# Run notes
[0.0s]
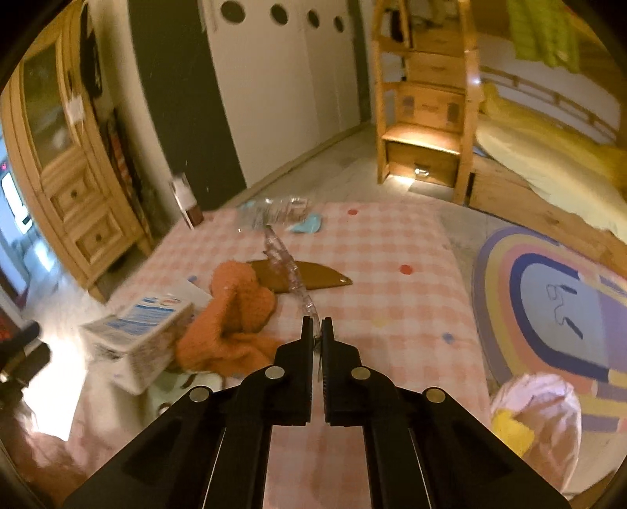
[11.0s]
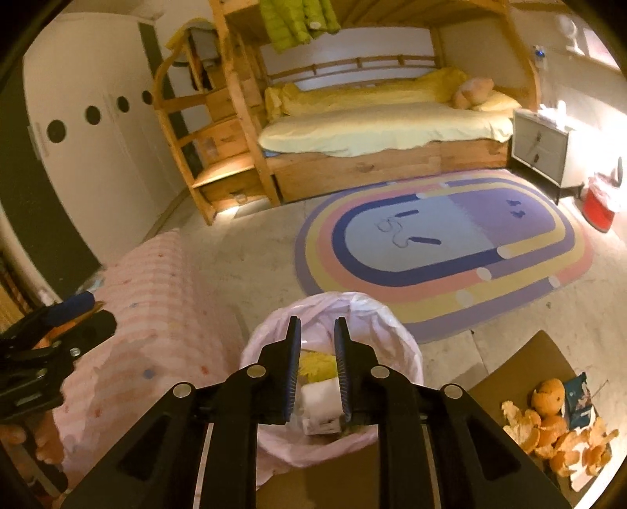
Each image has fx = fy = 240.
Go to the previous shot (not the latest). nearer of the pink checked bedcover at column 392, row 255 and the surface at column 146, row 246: pink checked bedcover at column 392, row 255
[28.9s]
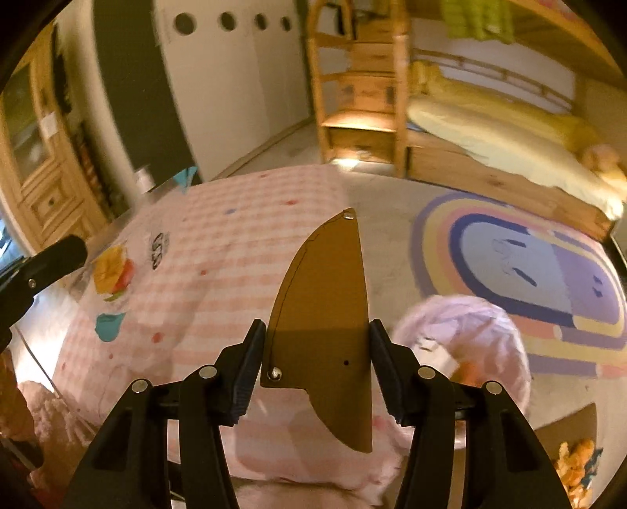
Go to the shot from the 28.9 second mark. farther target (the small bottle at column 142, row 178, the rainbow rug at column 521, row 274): rainbow rug
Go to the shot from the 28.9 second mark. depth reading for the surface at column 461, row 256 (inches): 31
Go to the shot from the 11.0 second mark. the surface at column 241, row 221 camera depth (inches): 51
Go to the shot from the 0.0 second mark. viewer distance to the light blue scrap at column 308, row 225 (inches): 13
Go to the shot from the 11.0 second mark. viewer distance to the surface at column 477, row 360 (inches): 19
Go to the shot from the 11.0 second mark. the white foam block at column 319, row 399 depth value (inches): 15
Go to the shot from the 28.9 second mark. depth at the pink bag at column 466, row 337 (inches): 16
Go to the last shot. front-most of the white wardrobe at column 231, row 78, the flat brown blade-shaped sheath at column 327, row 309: flat brown blade-shaped sheath
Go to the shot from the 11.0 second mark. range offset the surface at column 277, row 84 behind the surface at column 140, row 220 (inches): 13
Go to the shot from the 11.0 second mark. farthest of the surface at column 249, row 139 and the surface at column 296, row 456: surface at column 249, row 139
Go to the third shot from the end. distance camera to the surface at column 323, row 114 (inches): 62
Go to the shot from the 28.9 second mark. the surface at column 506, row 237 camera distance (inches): 32
